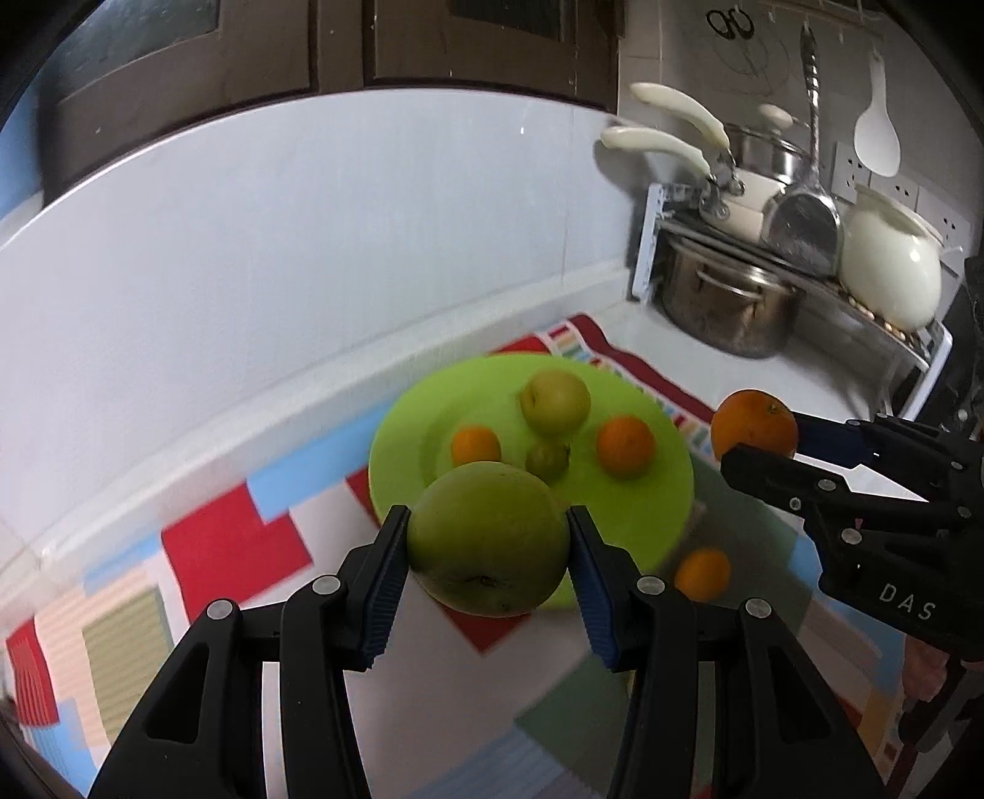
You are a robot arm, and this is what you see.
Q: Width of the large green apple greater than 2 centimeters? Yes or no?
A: yes
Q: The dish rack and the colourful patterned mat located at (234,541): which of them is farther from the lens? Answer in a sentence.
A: The farther one is the dish rack.
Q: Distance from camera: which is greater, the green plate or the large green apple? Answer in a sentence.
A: The green plate, it's more distant.
